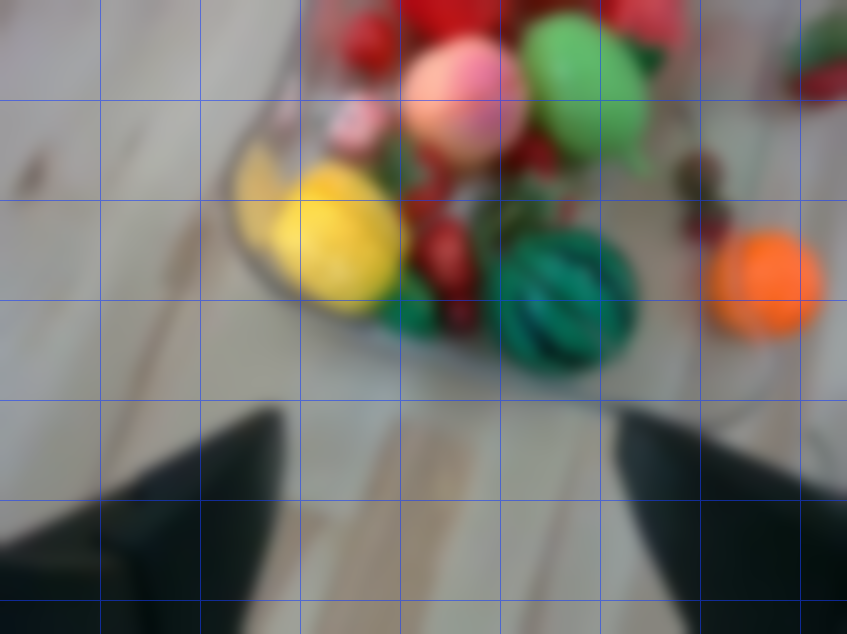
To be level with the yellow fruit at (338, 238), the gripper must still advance 11.5 centimetres.
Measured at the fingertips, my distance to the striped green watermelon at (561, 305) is 12.6 centimetres.
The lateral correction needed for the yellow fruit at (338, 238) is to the left.
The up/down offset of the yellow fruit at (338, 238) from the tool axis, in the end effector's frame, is 1.4 centimetres up.
